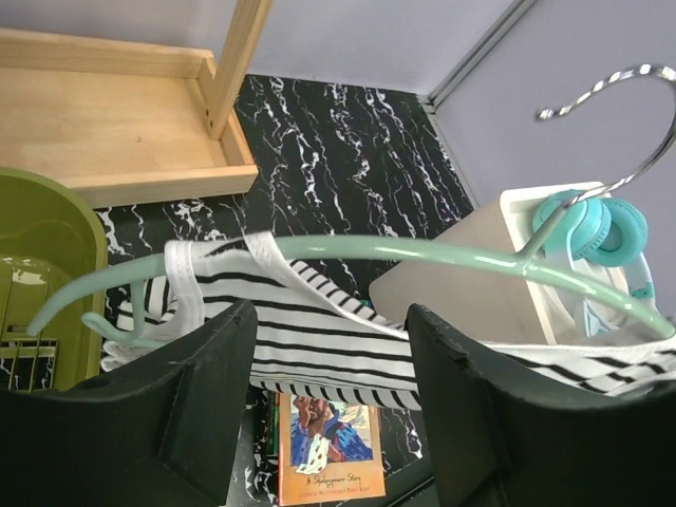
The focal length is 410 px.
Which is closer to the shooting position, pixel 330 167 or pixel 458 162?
pixel 330 167

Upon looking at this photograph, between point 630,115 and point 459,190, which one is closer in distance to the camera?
point 630,115

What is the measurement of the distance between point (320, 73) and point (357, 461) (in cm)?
70.8

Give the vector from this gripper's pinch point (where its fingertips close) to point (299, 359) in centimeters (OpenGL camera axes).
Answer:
(-2.0, -3.6, -7.3)

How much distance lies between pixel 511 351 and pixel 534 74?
2.686ft

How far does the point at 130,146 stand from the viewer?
571 millimetres

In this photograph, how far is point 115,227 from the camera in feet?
1.707

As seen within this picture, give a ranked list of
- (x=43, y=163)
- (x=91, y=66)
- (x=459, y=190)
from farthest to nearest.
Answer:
(x=459, y=190), (x=91, y=66), (x=43, y=163)

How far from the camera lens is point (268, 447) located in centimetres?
47.9

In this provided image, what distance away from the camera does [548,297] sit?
46.4 cm

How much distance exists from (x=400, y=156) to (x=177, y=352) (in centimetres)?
81.9

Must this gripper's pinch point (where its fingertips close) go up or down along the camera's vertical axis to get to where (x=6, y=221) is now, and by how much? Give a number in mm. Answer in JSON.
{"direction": "up", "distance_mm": 53}

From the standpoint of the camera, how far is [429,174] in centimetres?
88.1

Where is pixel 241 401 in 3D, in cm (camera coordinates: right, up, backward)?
(-3.0, -4.4, -12.5)

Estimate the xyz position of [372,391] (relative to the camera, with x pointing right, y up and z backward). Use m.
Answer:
(0.020, -0.080, -0.247)

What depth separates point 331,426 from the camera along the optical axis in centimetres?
48.5

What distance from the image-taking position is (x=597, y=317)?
44.2 centimetres

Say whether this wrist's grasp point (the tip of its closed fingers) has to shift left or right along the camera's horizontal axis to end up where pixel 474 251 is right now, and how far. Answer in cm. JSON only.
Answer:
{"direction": "right", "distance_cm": 5.9}

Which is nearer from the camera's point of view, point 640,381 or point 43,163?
point 640,381

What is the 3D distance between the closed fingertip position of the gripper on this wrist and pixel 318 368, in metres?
0.090

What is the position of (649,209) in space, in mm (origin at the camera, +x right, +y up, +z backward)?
(553, 85, -727)

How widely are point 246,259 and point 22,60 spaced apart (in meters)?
0.590

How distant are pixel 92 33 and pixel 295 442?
24.25 inches

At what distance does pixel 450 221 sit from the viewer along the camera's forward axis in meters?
0.847

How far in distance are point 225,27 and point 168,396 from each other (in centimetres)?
71.2

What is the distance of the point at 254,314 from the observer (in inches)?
5.58

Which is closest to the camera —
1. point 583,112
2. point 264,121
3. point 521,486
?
point 521,486
